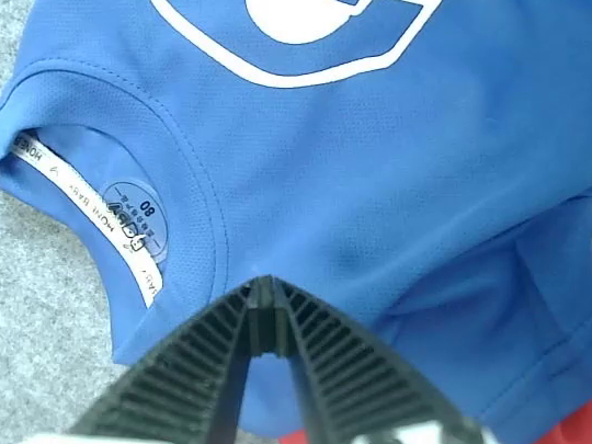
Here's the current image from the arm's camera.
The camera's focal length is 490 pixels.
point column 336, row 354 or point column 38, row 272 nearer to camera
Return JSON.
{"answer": "point column 336, row 354"}

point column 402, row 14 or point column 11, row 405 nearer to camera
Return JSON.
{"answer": "point column 402, row 14"}

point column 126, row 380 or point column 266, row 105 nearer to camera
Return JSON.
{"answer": "point column 126, row 380"}

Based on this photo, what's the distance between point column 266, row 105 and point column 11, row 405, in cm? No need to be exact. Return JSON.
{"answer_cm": 17}

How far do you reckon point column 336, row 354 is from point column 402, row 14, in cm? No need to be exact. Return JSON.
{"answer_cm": 12}

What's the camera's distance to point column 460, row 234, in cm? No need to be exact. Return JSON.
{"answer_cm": 14}

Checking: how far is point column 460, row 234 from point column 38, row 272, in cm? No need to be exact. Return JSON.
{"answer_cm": 18}

